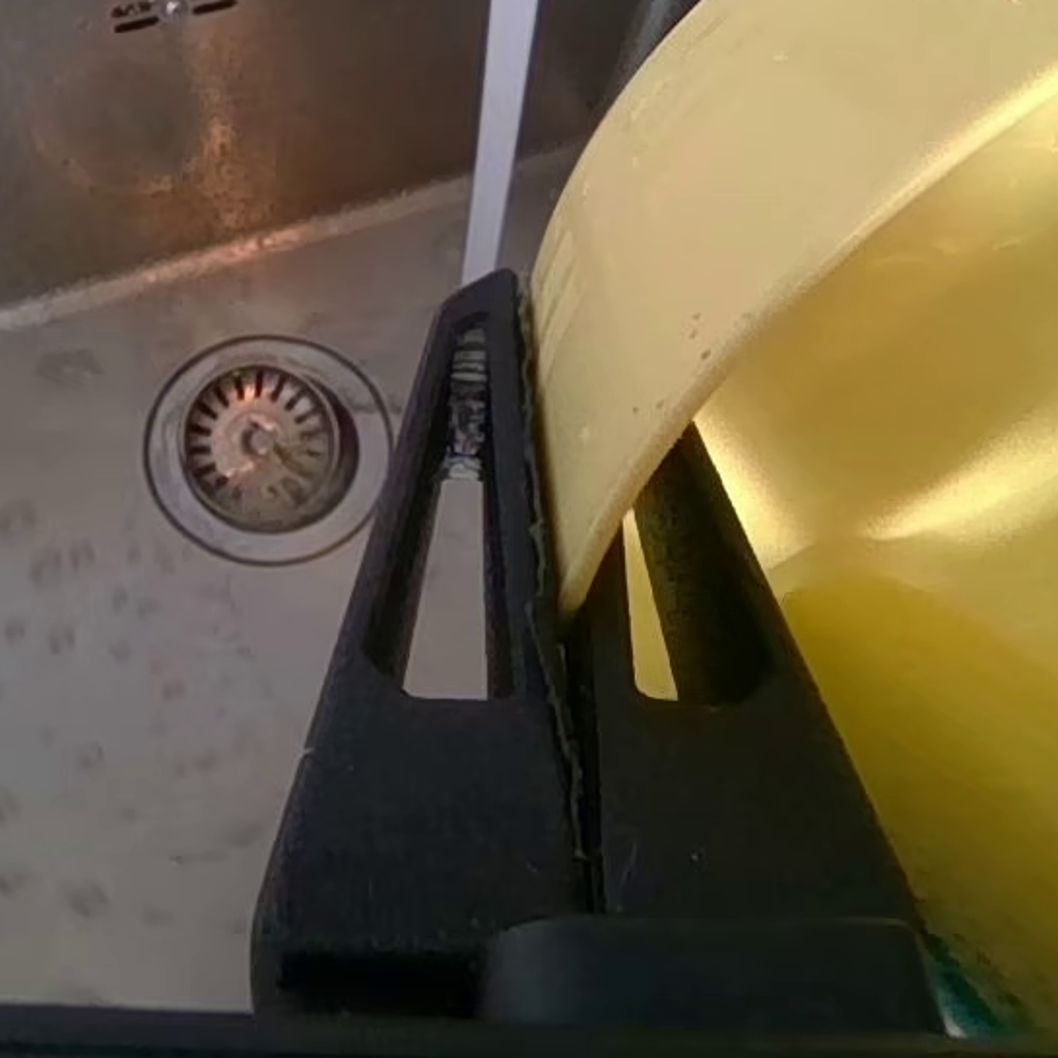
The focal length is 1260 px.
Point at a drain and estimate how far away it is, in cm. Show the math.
Location: (266, 449)
Edges: (267, 336), (267, 563)
Size in the image = 563 - 336 = 227 px
Actual size ≈ 11.3 cm
Distance from the camera = focal length · actual size / size in the image = 1260 · 11.3 / 227 = 62.7 cm
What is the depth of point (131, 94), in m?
0.50
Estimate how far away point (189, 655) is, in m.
0.57
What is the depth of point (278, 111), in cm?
54.5
